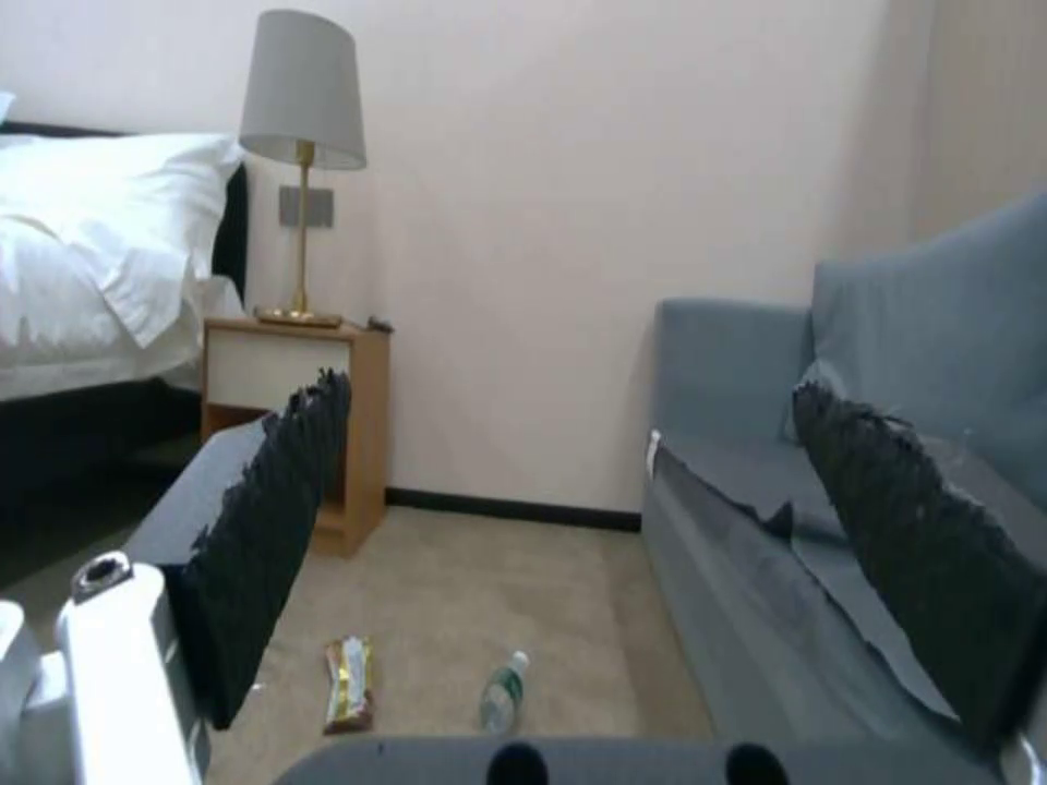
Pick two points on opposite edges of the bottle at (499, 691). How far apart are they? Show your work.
True size ≈ 6.9 cm
Edges: (483, 688), (523, 696)
Size in pixels = √((523 - 483)² + (696 - 688)²) = 41 px
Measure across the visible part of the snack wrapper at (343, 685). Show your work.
True size ≈ 7.5 cm
Edges: (329, 685), (371, 685)
Size in pixels = 371 - 329 = 42 px
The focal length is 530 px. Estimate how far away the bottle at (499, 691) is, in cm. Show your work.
Distance from the camera = focal length × true size / size in pixels = 530 × 6.9 / 41 = 89.2 cm
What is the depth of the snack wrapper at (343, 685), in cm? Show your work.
Distance from the camera = focal length × true size / size in pixels = 530 × 7.5 / 42 = 94.6 cm
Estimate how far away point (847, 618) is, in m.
0.52
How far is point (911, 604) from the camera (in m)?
0.09
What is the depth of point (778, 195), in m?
1.65
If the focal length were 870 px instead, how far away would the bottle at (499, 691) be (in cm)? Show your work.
Distance from the camera = focal length × true size / size in pixels = 870 × 6.9 / 41 = 146.4 cm
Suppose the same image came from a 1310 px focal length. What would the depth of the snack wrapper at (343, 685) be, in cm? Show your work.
Distance from the camera = focal length × true size / size in pixels = 1310 × 7.5 / 42 = 233.9 cm
